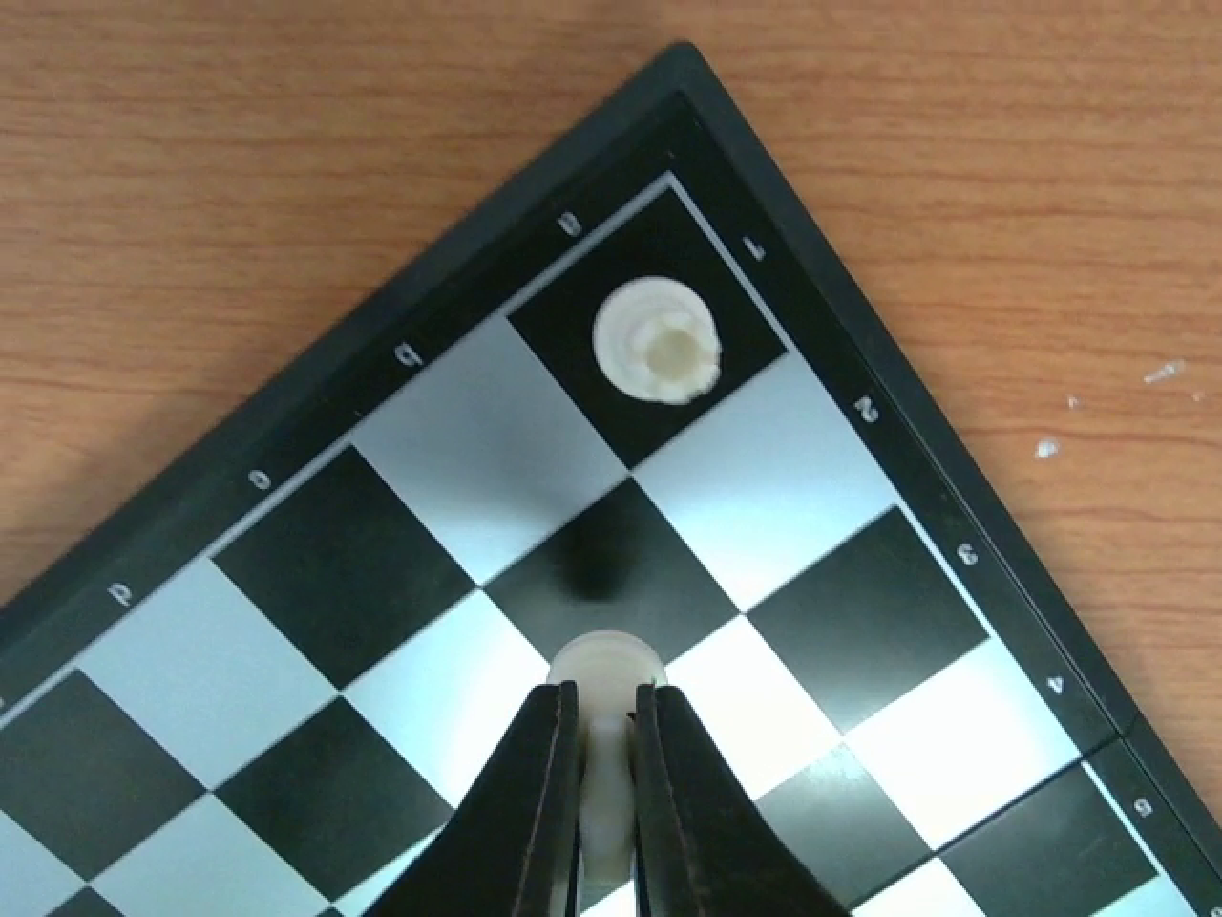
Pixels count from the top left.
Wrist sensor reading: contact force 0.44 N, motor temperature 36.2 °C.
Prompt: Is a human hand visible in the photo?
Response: No, none is visible.

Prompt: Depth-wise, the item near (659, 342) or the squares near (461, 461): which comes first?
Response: The item near (659, 342)

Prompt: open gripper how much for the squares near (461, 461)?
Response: 1.2 inches

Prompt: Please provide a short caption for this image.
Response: Robot gripper handling a piece above a chessboard

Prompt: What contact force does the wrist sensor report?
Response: 0.44 N

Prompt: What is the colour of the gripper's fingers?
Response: Black.

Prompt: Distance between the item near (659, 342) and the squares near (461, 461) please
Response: 1.7 inches

